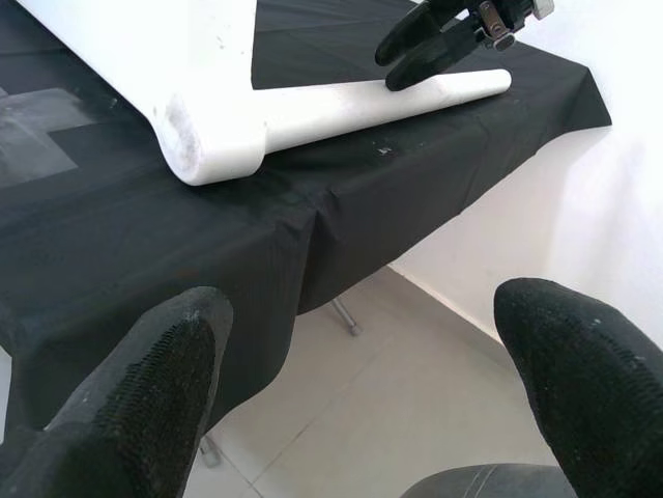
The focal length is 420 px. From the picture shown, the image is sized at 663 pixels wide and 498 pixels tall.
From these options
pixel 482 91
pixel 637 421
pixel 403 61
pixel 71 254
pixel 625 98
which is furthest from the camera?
pixel 625 98

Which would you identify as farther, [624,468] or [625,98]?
[625,98]

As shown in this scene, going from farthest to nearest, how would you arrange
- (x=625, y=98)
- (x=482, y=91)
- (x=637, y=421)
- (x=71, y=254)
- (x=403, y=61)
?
(x=625, y=98)
(x=482, y=91)
(x=403, y=61)
(x=71, y=254)
(x=637, y=421)

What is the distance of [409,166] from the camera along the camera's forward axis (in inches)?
14.84

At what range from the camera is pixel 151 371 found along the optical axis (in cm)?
6.8

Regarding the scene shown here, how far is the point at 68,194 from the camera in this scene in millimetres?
244

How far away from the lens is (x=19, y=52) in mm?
350

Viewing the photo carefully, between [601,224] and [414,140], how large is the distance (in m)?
0.620

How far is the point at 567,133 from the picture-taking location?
2.600ft

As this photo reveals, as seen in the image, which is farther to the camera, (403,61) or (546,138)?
(546,138)

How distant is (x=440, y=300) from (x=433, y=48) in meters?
0.889

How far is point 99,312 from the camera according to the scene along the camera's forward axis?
0.659 feet

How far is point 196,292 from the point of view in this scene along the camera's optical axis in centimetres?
9.4

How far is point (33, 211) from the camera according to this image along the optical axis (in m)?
0.231

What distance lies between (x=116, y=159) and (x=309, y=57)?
1.014 feet

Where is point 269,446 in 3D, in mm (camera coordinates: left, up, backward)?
(140, -396, -859)

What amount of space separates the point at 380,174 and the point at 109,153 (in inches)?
7.78

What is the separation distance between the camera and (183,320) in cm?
7.9

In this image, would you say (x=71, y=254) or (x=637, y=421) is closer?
(x=637, y=421)

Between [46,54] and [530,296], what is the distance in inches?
16.85

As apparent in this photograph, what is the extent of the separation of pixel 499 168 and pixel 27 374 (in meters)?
0.566

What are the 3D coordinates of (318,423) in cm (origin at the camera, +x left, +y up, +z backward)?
(4.3, -36.6, -90.0)

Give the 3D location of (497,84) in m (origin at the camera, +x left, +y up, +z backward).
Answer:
(-0.201, 0.210, -0.542)
